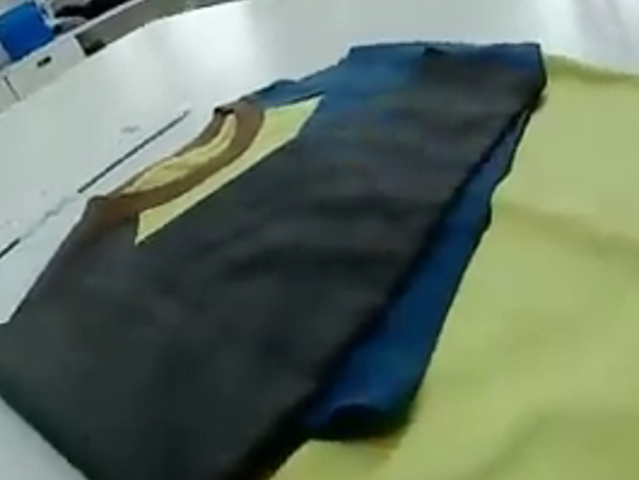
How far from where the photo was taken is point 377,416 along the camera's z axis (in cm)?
12.9

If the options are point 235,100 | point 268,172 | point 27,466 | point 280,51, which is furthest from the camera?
point 280,51

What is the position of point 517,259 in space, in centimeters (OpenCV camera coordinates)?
(7.0, 0.4, 16.9)

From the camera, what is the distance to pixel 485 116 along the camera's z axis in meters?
0.247

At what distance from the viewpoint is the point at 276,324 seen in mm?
162

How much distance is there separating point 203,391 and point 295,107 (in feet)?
0.713

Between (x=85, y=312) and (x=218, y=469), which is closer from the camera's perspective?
(x=218, y=469)

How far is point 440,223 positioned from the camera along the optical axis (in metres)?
0.191

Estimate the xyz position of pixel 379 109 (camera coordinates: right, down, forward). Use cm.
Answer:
(3.6, -7.2, 27.9)

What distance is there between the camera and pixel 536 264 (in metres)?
0.165

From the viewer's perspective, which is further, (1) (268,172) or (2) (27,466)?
(1) (268,172)

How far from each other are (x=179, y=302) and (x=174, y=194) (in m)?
0.093

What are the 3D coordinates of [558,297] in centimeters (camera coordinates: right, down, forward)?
(7.8, 1.4, 15.1)

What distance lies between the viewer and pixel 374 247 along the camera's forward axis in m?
0.184

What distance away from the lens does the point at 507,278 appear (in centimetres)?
16.3

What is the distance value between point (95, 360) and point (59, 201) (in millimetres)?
193

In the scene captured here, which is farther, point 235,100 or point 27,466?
point 235,100

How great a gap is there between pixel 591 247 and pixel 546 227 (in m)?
0.020

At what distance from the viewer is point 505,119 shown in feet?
0.791

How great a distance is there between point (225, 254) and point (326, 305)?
0.188 ft

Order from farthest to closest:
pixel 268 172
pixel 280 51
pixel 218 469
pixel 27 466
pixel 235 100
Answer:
pixel 280 51 > pixel 235 100 > pixel 268 172 > pixel 27 466 > pixel 218 469

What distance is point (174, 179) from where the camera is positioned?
273 mm

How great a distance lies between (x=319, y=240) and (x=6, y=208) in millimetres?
284
